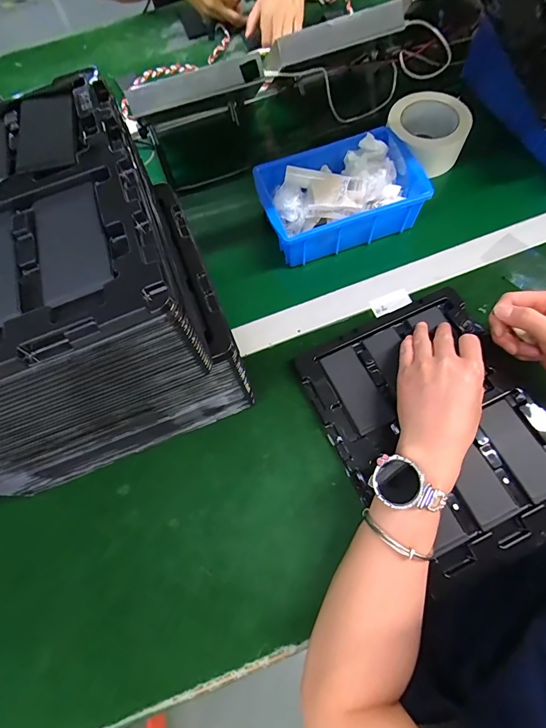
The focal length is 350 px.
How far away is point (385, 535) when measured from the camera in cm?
29.7

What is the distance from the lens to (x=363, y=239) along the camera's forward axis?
0.474 meters

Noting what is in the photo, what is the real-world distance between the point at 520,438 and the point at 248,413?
0.963ft

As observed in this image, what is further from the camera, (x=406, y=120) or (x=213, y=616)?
(x=406, y=120)

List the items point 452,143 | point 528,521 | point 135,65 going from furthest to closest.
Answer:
point 135,65 > point 452,143 > point 528,521

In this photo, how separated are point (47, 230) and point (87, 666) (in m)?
0.392

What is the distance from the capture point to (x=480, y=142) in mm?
514

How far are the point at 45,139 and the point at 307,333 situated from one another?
358 mm

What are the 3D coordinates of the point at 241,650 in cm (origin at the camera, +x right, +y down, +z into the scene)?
(-3.0, 26.9, 33.0)

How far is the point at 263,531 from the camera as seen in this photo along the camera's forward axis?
0.370 m

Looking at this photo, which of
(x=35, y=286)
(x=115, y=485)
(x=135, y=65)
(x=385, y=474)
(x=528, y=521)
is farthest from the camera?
(x=135, y=65)

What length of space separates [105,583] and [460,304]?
0.496m

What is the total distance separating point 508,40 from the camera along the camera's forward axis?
1.557 feet

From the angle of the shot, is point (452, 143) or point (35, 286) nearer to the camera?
point (35, 286)

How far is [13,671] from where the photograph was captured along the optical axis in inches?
13.24

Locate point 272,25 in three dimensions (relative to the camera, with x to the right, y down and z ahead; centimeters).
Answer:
(0.0, -55.6, 57.8)

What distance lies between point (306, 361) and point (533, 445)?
0.253 m

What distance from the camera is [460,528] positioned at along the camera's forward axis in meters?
0.344

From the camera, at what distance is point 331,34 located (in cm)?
47.5

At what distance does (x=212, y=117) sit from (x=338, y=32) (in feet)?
0.676

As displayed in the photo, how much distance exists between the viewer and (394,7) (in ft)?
1.554

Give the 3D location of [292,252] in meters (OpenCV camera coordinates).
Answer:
(0.025, -0.142, 0.450)

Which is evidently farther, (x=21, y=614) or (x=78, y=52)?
(x=78, y=52)
